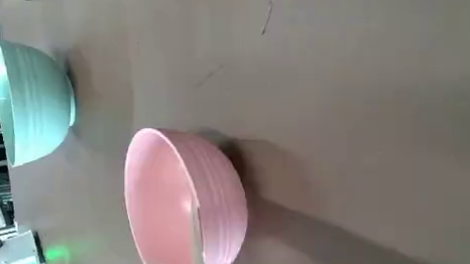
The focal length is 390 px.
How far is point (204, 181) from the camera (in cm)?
23.0
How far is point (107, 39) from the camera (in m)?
0.470
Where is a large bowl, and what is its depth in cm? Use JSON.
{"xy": [35, 98], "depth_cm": 54.9}
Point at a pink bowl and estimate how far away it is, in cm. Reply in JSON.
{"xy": [162, 181], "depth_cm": 31.9}
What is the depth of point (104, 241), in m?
0.601
